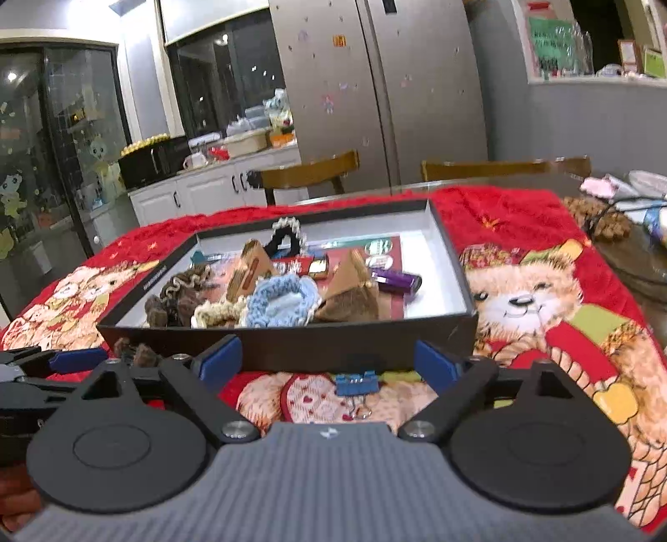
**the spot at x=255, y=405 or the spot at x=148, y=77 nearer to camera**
The spot at x=255, y=405

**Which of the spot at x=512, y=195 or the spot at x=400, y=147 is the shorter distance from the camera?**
The spot at x=512, y=195

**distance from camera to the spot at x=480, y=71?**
1212 millimetres

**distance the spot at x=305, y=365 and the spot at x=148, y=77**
2690 millimetres

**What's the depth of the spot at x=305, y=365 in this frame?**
191 millimetres

